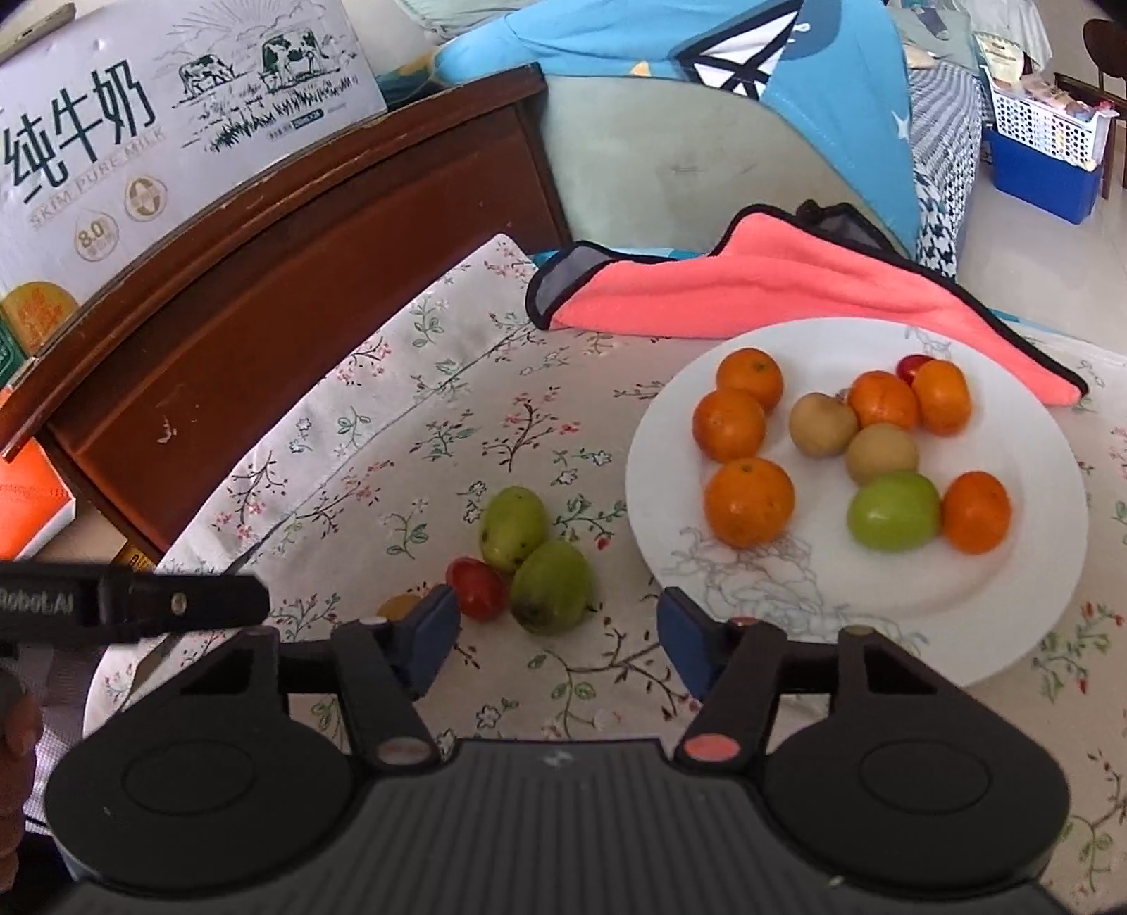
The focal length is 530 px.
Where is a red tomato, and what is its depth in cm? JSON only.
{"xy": [483, 595], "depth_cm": 19.6}
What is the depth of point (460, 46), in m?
0.385
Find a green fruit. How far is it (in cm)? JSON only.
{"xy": [894, 512], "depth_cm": 15.3}
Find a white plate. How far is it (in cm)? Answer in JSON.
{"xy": [968, 614], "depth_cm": 13.0}
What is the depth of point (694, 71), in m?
0.278
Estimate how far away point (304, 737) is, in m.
0.055
